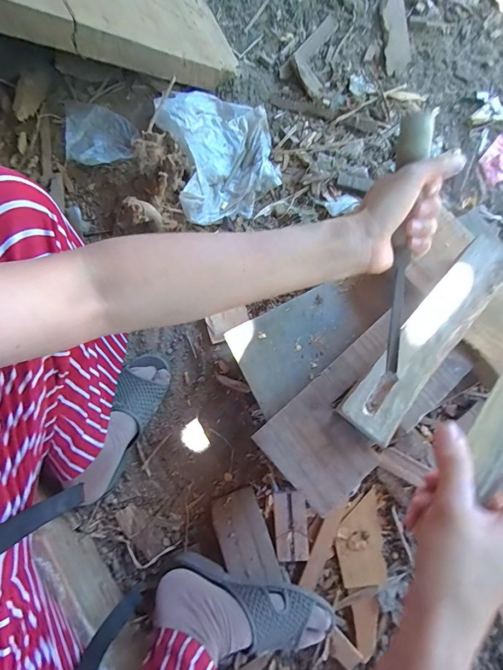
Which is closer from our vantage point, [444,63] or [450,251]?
[450,251]

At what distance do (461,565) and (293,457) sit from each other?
23.8 cm

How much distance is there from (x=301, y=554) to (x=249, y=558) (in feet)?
0.278

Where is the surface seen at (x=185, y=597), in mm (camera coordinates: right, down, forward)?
(-87, 348, 466)

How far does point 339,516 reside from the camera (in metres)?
0.564

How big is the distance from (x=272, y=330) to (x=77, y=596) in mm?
444

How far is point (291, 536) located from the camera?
554 millimetres

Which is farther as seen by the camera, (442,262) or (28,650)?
(442,262)

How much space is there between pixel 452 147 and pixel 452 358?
20.02 inches

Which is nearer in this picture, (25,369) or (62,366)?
(25,369)

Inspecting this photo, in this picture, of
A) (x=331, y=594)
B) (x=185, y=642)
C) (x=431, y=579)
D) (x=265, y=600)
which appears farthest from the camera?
(x=331, y=594)

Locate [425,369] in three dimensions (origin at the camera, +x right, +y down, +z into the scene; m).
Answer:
(0.200, 0.039, 0.405)

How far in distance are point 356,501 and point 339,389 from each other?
235 mm

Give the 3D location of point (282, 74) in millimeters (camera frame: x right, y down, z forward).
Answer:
(65, -548, 739)

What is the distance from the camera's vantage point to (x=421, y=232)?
0.318 meters

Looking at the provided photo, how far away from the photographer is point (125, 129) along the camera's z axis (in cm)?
67.7

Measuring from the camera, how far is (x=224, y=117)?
0.700 meters

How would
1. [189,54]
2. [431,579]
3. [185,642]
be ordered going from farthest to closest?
1. [189,54]
2. [185,642]
3. [431,579]

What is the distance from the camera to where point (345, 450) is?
43.6cm

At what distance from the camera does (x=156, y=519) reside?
56.0 cm

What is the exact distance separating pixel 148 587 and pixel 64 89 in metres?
0.923

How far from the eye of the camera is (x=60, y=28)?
510mm

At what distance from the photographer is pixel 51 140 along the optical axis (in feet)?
2.227
